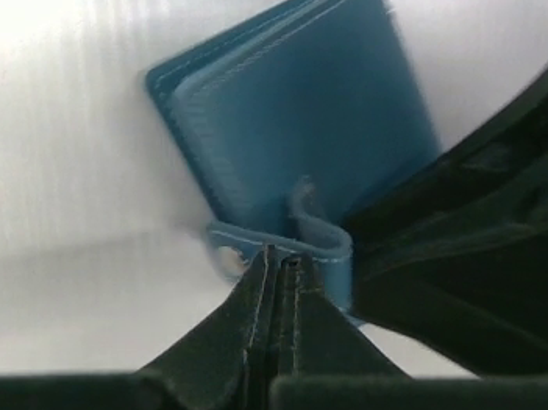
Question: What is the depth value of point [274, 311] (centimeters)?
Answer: Looks like 10.4 centimeters.

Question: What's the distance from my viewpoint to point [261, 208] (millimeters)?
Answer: Roughly 166 millimeters.

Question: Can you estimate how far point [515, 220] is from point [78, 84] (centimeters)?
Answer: approx 11.9 centimeters

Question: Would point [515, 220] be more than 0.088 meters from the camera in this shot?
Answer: Yes.

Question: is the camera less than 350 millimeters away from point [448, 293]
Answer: Yes.

